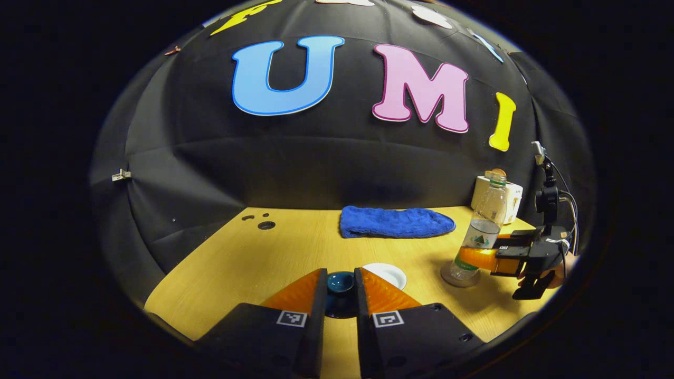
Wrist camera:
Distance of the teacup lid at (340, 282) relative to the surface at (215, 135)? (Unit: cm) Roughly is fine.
Approx. 55 cm.
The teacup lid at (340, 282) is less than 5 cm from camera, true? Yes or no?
No.
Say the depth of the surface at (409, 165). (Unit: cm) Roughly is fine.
Approx. 50 cm.
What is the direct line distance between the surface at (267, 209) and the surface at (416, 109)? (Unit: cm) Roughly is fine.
Approx. 63 cm.
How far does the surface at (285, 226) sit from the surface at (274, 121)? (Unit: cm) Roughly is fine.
Approx. 34 cm.
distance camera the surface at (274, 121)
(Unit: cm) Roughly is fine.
Approx. 41 cm.
